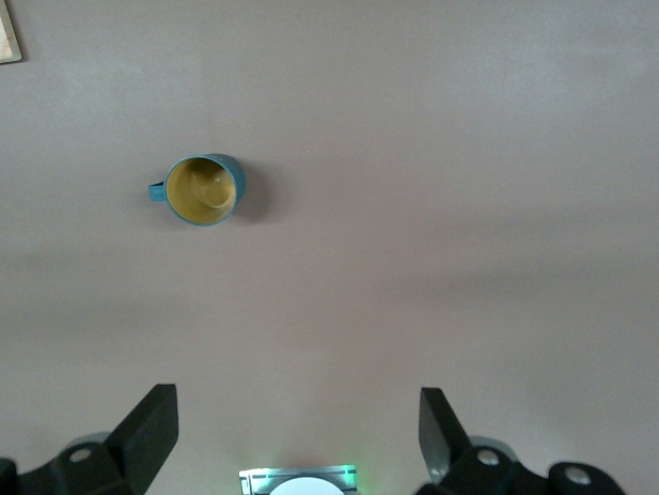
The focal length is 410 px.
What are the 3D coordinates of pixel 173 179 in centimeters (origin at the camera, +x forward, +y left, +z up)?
(48.3, 18.3, 8.0)

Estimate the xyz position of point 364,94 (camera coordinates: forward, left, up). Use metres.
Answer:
(0.532, -0.045, 0.197)

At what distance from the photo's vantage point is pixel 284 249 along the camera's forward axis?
1.930 ft

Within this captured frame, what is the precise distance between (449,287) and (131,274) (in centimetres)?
46.2

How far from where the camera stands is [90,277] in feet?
1.95

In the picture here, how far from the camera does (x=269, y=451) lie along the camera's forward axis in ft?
2.25

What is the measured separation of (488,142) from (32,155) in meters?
0.61

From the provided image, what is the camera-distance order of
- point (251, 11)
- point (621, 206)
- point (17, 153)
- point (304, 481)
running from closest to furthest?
point (251, 11) → point (17, 153) → point (621, 206) → point (304, 481)

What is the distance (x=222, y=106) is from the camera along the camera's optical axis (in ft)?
1.75

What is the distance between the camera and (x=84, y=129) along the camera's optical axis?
0.54 metres

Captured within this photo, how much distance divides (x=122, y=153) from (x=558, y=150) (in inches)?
23.09

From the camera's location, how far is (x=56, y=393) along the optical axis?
645 mm

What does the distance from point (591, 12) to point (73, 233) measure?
2.434ft

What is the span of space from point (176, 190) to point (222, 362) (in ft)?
0.93

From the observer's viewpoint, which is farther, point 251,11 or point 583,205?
point 583,205

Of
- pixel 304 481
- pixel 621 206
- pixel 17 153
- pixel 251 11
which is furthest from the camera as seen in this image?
pixel 304 481

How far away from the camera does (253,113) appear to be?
535 millimetres

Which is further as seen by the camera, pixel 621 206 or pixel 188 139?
pixel 621 206

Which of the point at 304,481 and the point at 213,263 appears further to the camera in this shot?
the point at 304,481

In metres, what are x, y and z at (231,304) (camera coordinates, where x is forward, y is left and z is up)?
(0.610, 0.145, -0.083)

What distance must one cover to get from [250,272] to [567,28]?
52.5cm

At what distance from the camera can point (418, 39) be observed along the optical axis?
51.4 centimetres

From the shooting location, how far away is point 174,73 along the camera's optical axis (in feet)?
1.70
